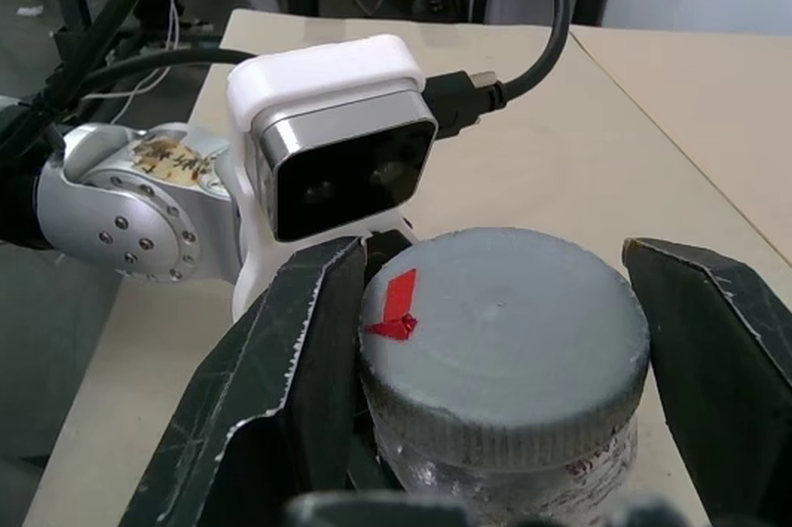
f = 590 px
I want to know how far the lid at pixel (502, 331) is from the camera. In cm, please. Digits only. 8.8
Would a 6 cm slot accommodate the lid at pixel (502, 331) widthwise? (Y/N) Y
